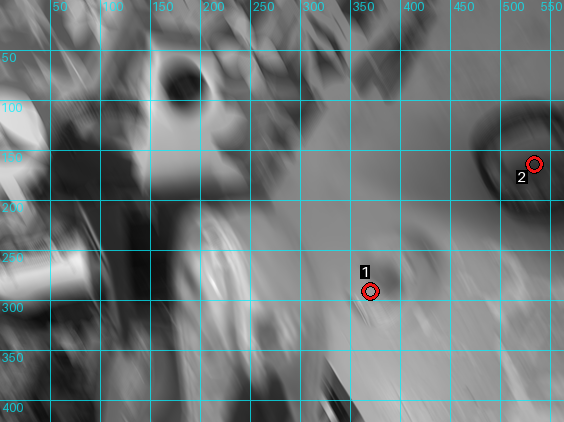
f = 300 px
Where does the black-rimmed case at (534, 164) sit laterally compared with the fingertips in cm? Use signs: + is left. -25.7
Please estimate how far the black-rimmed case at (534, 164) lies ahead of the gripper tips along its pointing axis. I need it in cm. 20.8
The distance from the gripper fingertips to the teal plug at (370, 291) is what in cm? 29.8
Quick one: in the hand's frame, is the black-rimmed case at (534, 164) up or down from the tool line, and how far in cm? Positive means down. -0.9
